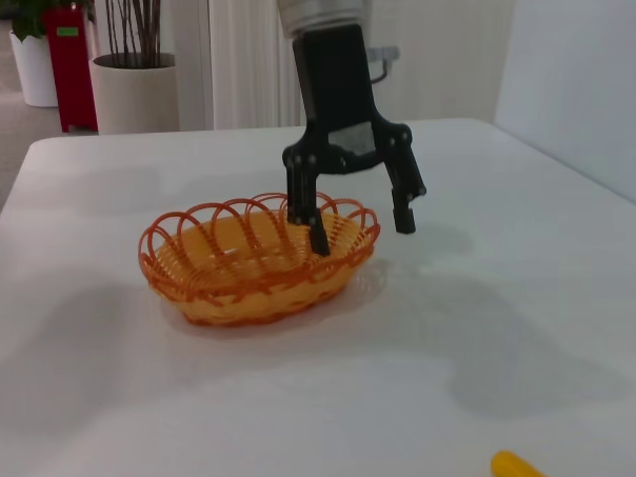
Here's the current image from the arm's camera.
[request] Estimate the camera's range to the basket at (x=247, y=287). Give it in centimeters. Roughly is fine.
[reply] 41 cm.
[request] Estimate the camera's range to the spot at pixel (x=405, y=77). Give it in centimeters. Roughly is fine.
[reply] 128 cm.
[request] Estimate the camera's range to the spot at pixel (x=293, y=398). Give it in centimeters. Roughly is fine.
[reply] 37 cm.
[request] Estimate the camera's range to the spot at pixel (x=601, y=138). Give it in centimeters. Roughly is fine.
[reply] 70 cm.
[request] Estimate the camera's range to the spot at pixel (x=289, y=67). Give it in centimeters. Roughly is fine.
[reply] 158 cm.
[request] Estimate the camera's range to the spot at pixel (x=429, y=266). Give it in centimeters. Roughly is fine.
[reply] 52 cm.
